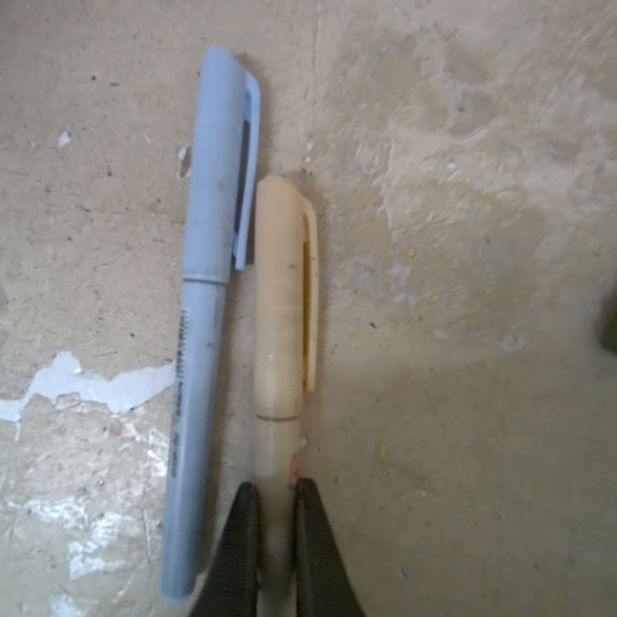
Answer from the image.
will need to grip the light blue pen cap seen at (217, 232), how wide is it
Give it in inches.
Approx. 0.7 in
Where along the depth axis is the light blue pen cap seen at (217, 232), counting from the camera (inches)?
Approx. 3.6 in
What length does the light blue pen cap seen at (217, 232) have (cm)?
Approx. 5.6 cm
